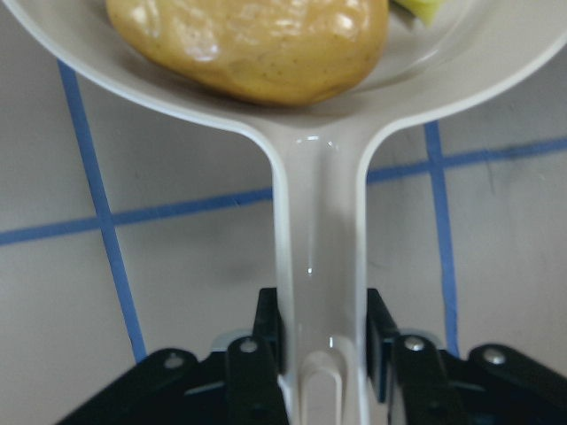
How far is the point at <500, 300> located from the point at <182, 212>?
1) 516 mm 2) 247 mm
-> 2) 247 mm
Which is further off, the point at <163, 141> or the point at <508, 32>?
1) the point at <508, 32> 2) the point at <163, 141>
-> 2) the point at <163, 141>
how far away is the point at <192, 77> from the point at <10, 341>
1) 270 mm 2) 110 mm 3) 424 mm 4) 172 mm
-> 1) 270 mm
